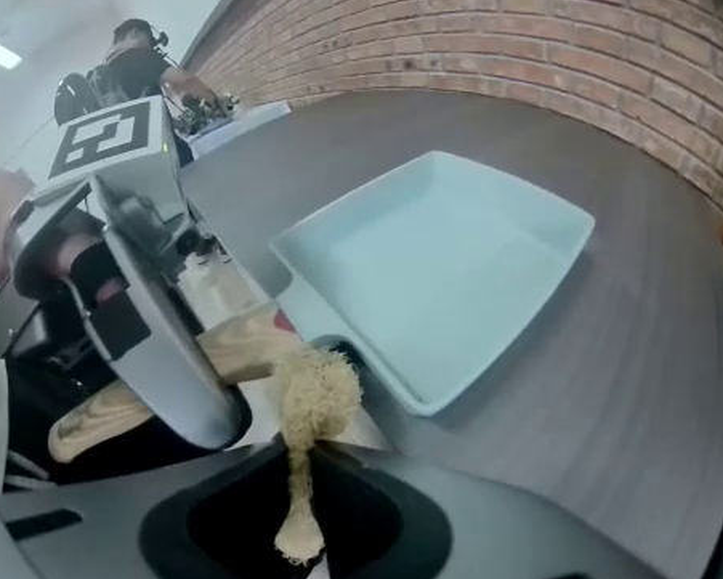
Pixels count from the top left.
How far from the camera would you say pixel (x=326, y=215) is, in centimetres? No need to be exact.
20cm from the camera.

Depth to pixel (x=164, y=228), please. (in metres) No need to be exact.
It's 0.11m away.

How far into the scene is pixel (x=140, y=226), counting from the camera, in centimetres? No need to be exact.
Somewhere near 9cm.

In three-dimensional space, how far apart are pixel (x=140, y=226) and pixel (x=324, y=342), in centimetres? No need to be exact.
Around 11cm, point to point.

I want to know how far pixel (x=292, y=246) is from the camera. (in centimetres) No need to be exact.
Pixel (x=292, y=246) sits about 20cm away.

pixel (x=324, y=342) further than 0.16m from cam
No

